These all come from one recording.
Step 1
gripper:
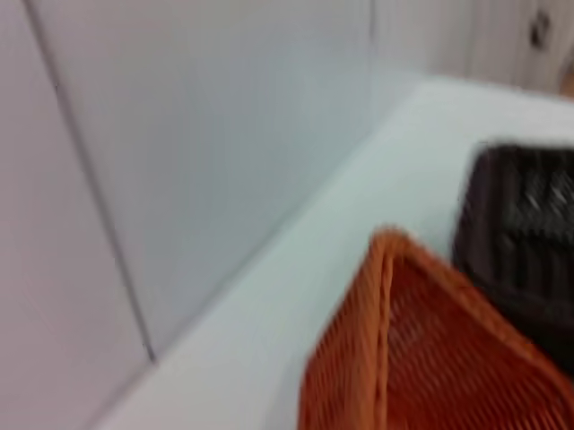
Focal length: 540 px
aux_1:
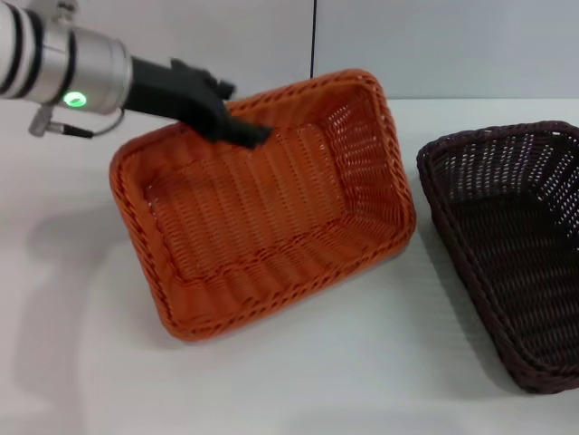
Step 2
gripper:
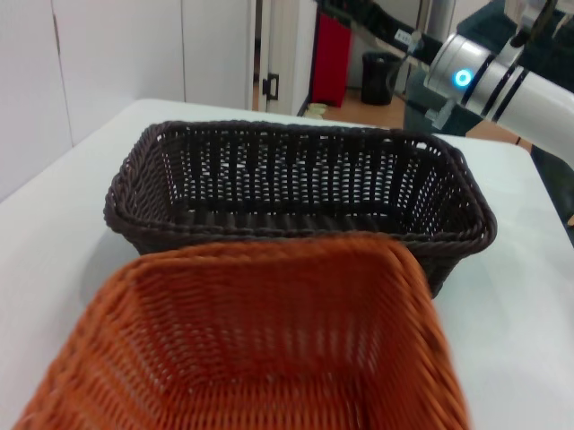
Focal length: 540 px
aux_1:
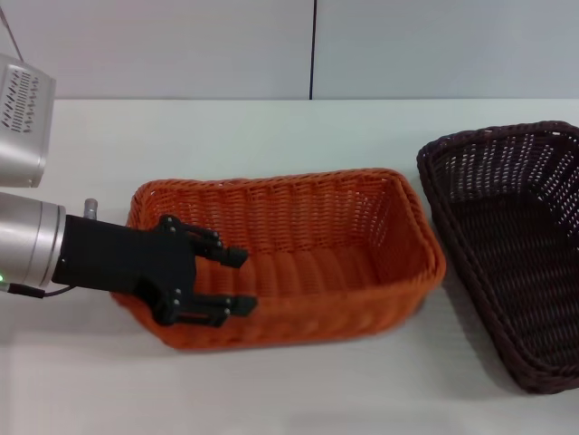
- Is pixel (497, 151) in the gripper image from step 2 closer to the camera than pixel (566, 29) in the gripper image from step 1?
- yes
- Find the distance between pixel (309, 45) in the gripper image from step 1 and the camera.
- 516 mm
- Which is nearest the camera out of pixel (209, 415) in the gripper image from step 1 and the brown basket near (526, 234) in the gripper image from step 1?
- pixel (209, 415) in the gripper image from step 1
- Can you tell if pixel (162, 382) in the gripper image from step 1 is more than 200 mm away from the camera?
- yes
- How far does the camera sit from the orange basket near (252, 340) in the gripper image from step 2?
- 363 mm
